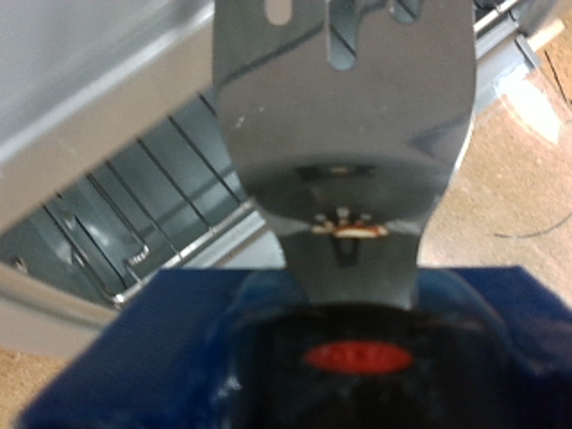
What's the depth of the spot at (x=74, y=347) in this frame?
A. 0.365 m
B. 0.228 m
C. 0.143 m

B

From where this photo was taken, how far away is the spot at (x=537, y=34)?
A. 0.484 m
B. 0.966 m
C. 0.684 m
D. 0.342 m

D

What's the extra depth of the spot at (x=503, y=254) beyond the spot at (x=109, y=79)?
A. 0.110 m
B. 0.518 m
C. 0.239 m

C

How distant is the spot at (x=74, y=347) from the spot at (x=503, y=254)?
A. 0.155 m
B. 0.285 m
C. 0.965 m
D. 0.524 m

B

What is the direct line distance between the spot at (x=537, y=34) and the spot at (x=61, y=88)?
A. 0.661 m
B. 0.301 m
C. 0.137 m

B

